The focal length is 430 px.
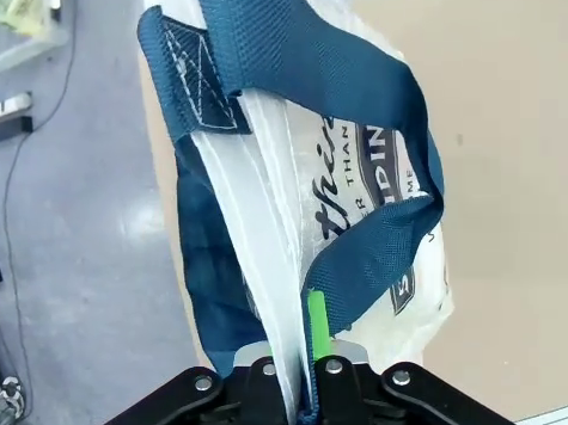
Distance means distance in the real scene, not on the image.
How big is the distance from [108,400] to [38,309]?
0.47m

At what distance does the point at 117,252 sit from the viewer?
4.821 ft

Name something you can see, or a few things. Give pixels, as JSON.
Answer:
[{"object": "navy strap handle", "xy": [322, 106]}]

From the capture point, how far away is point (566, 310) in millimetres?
466

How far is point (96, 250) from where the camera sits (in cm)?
148.3

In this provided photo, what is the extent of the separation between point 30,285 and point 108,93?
0.84 metres

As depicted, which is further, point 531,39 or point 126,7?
point 126,7

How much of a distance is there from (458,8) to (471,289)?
346mm

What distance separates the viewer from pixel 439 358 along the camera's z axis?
499 mm

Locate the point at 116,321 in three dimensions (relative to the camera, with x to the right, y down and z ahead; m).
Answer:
(-0.632, 0.400, 1.503)

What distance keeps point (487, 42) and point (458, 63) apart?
49 millimetres

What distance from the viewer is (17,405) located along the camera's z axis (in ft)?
5.28

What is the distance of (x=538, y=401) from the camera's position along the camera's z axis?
0.48m

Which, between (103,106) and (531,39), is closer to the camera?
(531,39)

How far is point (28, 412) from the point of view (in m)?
1.65

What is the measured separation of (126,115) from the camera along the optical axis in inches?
55.52

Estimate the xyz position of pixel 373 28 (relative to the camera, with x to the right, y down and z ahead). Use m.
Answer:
(0.103, -0.221, 0.475)
